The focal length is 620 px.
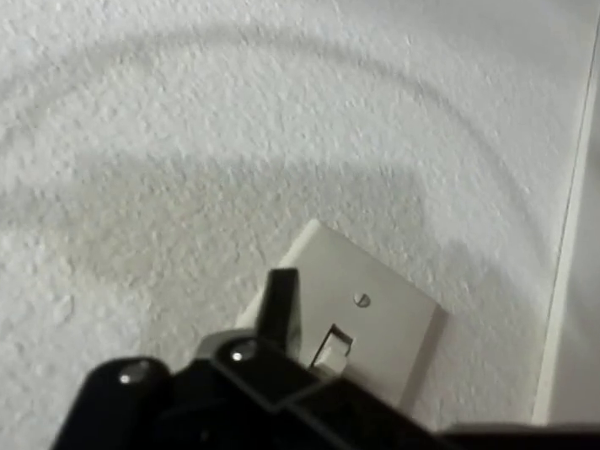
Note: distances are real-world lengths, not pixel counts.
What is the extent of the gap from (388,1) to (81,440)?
414mm

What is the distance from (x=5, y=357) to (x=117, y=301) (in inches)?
1.47

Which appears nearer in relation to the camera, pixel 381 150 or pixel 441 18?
pixel 381 150

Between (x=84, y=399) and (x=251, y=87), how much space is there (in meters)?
0.235

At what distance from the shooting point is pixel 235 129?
11.44 inches

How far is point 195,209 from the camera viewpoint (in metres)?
0.252

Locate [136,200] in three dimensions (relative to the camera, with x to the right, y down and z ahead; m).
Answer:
(-0.061, -0.009, 0.242)

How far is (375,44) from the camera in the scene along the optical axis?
40.0cm

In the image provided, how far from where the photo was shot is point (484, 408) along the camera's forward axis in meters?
0.248

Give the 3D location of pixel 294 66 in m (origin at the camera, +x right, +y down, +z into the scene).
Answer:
(-0.002, -0.087, 0.343)

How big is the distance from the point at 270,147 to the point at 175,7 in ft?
0.326

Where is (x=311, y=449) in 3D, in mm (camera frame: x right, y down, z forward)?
(2, 33, 90)

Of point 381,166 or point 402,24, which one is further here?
point 402,24

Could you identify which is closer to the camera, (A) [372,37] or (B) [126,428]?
(B) [126,428]

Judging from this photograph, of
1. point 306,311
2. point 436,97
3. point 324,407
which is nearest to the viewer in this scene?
point 324,407

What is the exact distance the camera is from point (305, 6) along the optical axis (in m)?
0.391

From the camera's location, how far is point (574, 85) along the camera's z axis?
50.7cm

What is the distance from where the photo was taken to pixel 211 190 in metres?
0.261

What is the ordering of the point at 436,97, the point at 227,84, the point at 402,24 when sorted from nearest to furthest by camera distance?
the point at 227,84
the point at 436,97
the point at 402,24

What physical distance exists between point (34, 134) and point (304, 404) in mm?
190

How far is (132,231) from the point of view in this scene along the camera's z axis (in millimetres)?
232

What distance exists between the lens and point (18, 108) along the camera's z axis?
24.7 cm

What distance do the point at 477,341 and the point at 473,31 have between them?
30.1cm
